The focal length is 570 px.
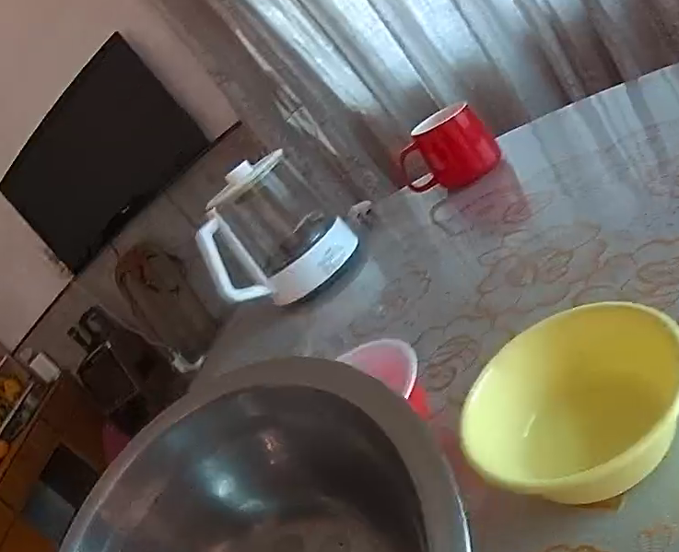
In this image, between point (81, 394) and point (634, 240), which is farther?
point (81, 394)

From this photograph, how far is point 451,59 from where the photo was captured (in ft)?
5.55

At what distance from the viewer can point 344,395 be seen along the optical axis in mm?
164

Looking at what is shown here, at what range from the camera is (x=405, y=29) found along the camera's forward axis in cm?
167.6

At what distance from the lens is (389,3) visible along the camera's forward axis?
5.399 feet

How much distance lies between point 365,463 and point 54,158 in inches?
97.30

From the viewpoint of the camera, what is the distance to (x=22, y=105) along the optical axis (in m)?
2.14

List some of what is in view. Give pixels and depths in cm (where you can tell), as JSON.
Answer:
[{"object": "yellow bowl", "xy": [579, 399], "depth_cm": 27.5}, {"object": "glass kettle", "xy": [275, 229]}, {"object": "red mug", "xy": [455, 147], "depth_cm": 66.1}, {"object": "large steel bowl", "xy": [263, 524], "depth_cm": 19.7}]

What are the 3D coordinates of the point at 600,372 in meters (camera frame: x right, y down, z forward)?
(0.136, 0.047, 0.272)

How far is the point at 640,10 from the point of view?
1429mm

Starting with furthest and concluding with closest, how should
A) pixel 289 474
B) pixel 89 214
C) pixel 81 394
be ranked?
pixel 81 394, pixel 89 214, pixel 289 474

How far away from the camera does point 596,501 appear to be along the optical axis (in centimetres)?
21.6

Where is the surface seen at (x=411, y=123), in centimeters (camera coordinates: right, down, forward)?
(21.8, -51.4, 184.1)

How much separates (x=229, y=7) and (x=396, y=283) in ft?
5.19

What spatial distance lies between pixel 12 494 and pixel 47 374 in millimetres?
765

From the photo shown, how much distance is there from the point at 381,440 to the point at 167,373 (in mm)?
2596

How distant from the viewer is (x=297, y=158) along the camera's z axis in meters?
2.00

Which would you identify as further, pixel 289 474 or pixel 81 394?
pixel 81 394
